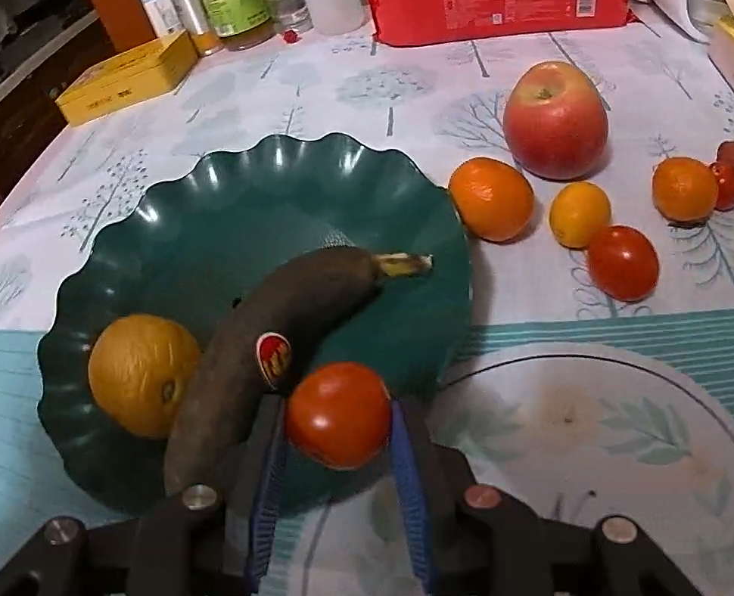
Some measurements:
How far is it from the blackened banana at pixel 261,352 over to point 464,279? Tell me briefly.
About 90 mm.
Say which is nearer to the lens: the apple at pixel 556,118 or the blackened banana at pixel 261,352. Tell me briefly.
The blackened banana, by the look of it.
Distance from camera to the yellow-orange citrus at pixel 144,374: does it exceed 81 mm?
yes
Okay, how far behind the red tomato at pixel 337,414 does the scalloped plate at pixel 213,220 sit? Tell me briefly.
Estimated 172 mm.
In three-dimensional space, how far apart are the red tomato at pixel 337,414 and the scalloped plate at pixel 213,220? Tell me briefly.
Roughly 210 mm.
